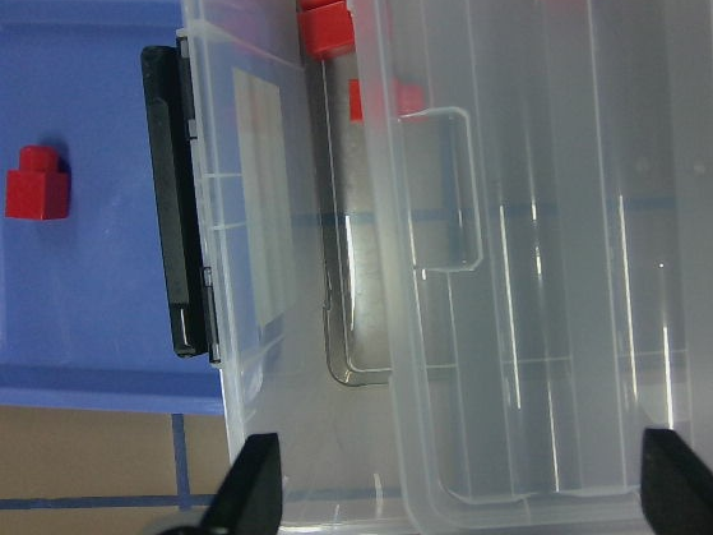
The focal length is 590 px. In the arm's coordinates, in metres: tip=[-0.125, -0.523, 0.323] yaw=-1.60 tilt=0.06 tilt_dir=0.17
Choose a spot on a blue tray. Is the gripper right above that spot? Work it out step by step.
Blue tray: pixel (83, 301)
Spot straight below the gripper: (435, 279)
Gap right in the image ≈ -0.293 m
Gap up in the image ≈ -0.014 m
Image right, in the arm's axes = (cos(yaw), sin(yaw)) = (cos(-1.60), sin(-1.60)) = (-0.029, -1.000)
Image up, in the arm's axes = (-sin(yaw), cos(yaw)) = (1.000, -0.029)
Move = gap right * image right + gap up * image up = -0.293 * (-0.029, -1.000) + (-0.014) * (1.000, -0.029) = (-0.006, 0.293) m
Goal = tip + move = (-0.125, -0.523) + (-0.006, 0.293) = (-0.131, -0.230) m
Distance to move = sqrt((-0.006)^2 + 0.293^2) = 0.293 m
Lined up (within 0.02 m)? 0.293 >= 0.02, so no
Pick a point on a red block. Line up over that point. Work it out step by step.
Red block: pixel (35, 187)
Spot straight below the gripper: (435, 279)
Gap right in the image ≈ -0.304 m
Gap up in the image ≈ 0.081 m
Image right, in the arm's axes = (cos(yaw), sin(yaw)) = (cos(-1.60), sin(-1.60)) = (-0.029, -1.000)
Image up, in the arm's axes = (-sin(yaw), cos(yaw)) = (1.000, -0.029)
Move = gap right * image right + gap up * image up = -0.304 * (-0.029, -1.000) + 0.081 * (1.000, -0.029) = (0.090, 0.302) m
Goal = tip + move = (-0.125, -0.523) + (0.090, 0.302) = (-0.035, -0.221) m
Distance to move = sqrt(0.090^2 + 0.302^2) = 0.315 m
Lined up before moving (within 0.02 m)? 0.315 >= 0.02, so no
